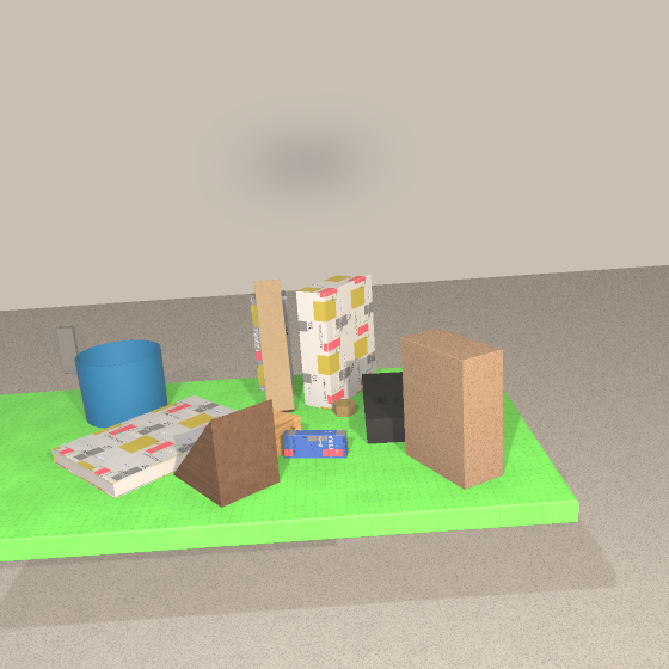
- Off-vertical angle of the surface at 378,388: 85°
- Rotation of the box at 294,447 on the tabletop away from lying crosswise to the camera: 8°
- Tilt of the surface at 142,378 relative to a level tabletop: 89°
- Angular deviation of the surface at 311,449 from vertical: 0°
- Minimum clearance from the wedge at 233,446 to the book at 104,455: 0.5 cm
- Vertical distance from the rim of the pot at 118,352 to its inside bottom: 9.9 cm
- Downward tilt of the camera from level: 17°
